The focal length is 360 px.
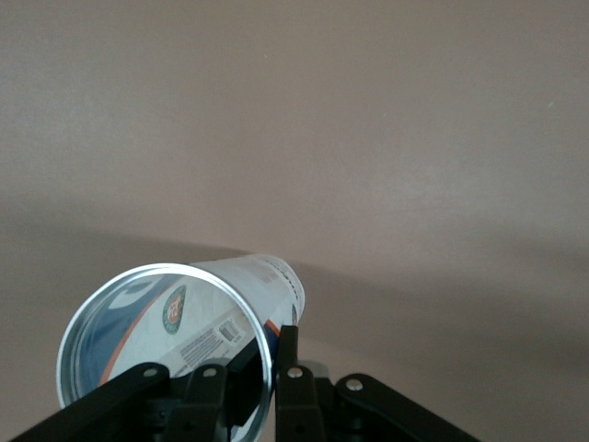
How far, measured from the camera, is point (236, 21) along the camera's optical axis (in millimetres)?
345

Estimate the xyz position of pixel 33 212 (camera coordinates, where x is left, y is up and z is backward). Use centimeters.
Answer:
(25.3, 1.2, -33.8)

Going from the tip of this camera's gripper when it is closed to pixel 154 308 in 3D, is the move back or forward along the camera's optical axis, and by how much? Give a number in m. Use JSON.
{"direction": "forward", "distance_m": 0.030}

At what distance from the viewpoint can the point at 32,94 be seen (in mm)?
330

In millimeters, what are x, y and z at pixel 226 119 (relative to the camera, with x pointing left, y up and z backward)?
(70, 104, -352)

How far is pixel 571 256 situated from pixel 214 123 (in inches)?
16.68

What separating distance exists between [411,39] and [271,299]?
0.327 metres

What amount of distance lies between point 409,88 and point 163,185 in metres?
0.271

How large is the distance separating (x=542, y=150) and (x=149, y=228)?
1.412 feet

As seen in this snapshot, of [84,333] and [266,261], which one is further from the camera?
[266,261]

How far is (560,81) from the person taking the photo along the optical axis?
1.279ft

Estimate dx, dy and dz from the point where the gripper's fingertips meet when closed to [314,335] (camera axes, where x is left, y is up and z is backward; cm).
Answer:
(-2.8, -5.6, -21.6)

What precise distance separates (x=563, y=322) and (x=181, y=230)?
17.48 inches

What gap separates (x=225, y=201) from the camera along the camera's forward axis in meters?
0.358

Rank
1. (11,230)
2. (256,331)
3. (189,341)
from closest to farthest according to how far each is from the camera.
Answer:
(256,331), (189,341), (11,230)

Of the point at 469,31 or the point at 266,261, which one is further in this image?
the point at 469,31

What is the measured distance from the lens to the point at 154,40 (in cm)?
33.8

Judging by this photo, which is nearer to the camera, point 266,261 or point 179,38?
point 266,261

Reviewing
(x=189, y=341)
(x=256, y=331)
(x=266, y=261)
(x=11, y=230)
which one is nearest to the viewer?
(x=256, y=331)

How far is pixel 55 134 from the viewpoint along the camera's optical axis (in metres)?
0.335

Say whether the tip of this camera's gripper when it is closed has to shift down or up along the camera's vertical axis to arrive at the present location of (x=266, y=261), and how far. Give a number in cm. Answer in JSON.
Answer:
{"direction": "up", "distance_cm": 3.1}

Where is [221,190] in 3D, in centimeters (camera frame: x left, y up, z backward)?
(7.6, 3.5, -35.7)

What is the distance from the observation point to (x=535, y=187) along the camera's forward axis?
0.396m

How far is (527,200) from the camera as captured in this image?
39.6cm

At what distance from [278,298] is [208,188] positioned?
0.199 meters

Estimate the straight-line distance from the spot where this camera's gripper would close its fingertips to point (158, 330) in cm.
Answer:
7.3

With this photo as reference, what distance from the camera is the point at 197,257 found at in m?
0.360
